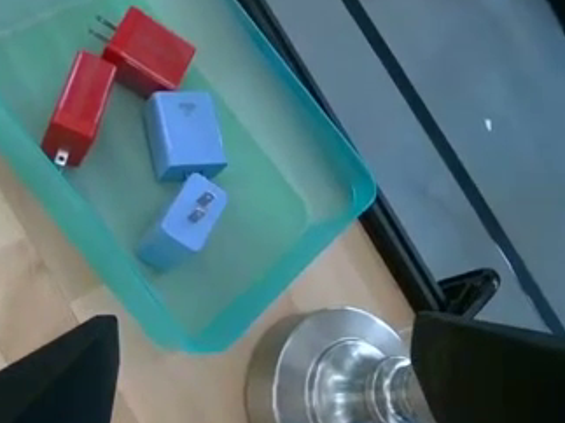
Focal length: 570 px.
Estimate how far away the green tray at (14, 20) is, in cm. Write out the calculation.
Physical size ~ 18.9 cm
Edge pixels: (37, 200), (251, 22)
Size in pixels = sqrt((251 - 37)**2 + (200 - 22)**2) = 278 px
Distance = focal length * physical size / size in pixels = 570 * 18.9 / 278 = 38.8 cm
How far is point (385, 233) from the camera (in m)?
0.46
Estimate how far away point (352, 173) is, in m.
0.40
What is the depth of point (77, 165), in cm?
36.7
